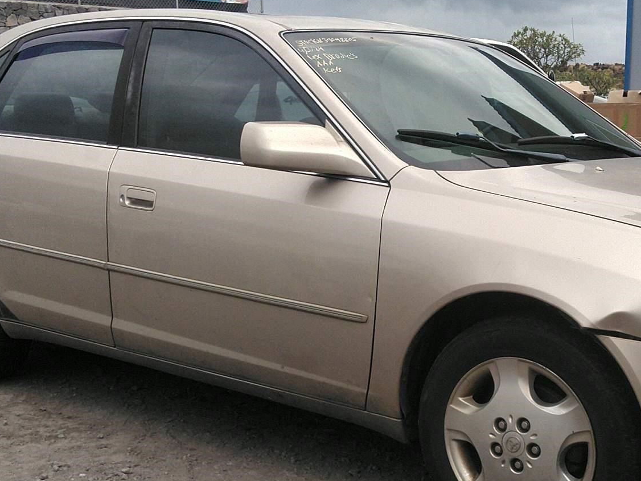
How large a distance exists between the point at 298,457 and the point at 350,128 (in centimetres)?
132

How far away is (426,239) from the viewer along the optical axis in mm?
3520

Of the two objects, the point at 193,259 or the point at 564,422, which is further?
the point at 193,259

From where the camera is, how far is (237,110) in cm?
425

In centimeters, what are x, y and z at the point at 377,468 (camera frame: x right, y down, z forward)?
(21, 86, 421)

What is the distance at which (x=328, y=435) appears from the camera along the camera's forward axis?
4594 millimetres

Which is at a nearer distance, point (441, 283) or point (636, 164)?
point (441, 283)

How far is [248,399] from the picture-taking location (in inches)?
200

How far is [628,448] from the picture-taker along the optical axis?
10.2 feet

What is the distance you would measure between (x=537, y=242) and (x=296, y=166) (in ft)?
2.88

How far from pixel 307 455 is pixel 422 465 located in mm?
455

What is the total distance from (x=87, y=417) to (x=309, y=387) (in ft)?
4.65

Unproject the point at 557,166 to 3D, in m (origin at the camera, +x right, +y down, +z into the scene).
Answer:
(0.82, -0.25, 3.93)

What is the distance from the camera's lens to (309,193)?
386cm

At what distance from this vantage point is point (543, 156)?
4.00 meters

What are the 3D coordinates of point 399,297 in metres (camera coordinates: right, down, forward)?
(0.25, 0.18, 3.56)

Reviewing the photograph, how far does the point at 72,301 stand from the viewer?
466 cm

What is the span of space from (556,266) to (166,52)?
2005 mm

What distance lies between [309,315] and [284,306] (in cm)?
11

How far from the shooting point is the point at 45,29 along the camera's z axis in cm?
517
